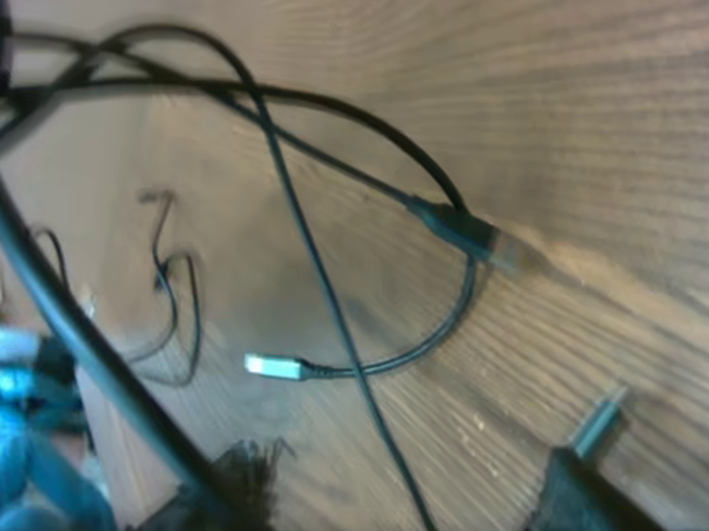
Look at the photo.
1. between the point at column 299, row 245 and the point at column 485, row 164 which is further from camera
My answer is the point at column 299, row 245.
2. Checking: how far is the point at column 512, row 79 from my camera right now in centimetres?
Its depth is about 24.7 cm.
3. Seen from the camera, which is farther off, the point at column 341, row 453 or the point at column 569, row 520?
The point at column 341, row 453 is further.
4. Camera-wise, the point at column 36, row 2 or the point at column 307, row 134, which is closer?
Closer: the point at column 307, row 134
5. how far between the point at column 299, row 245 and the point at column 569, row 520
Measure in centimetres.
31.0 cm
